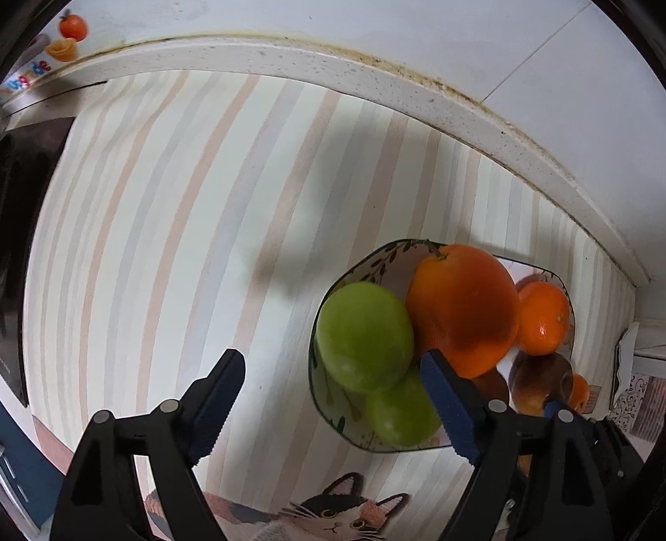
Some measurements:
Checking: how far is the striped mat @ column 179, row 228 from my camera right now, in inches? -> 7.1
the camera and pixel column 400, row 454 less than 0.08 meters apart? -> no
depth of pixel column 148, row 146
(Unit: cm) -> 18.0
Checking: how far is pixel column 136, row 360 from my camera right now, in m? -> 0.169
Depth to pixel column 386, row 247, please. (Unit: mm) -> 168
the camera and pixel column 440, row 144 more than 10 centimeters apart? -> yes
